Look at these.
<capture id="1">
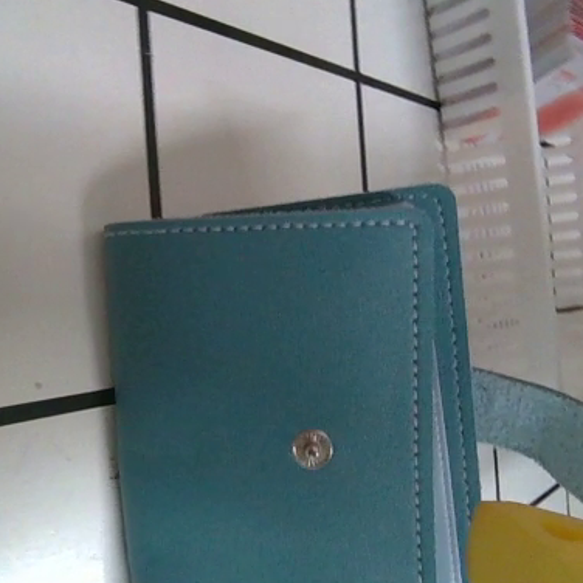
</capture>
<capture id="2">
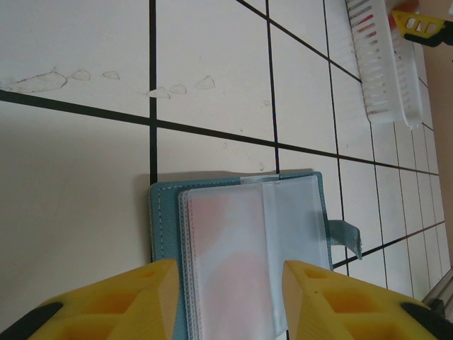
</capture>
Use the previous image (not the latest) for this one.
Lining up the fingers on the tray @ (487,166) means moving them 11 cm to the right and 1 cm up.
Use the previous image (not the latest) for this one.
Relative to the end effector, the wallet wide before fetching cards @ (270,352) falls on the right.
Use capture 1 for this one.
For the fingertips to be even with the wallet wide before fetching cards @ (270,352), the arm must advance 5 cm.
